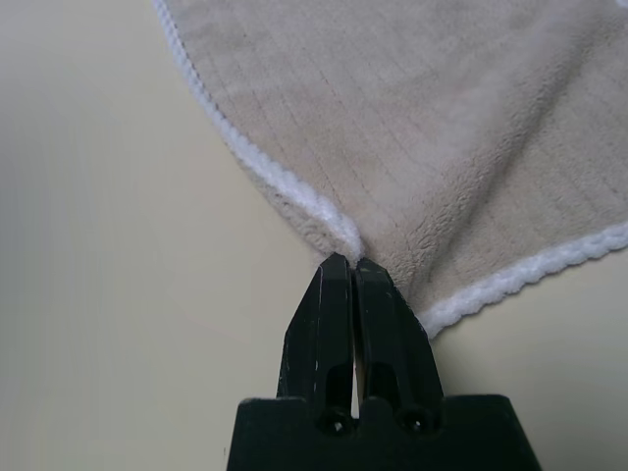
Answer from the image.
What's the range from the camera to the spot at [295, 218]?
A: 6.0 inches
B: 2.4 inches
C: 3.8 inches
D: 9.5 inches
A
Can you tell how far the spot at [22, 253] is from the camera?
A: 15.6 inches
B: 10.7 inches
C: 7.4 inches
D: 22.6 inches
C
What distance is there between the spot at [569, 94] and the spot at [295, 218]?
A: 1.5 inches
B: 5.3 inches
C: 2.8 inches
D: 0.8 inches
B
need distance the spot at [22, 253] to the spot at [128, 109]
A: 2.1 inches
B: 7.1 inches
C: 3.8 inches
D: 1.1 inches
C
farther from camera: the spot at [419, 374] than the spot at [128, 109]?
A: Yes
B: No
B
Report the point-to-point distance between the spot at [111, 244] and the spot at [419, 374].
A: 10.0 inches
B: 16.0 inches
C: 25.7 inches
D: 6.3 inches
D
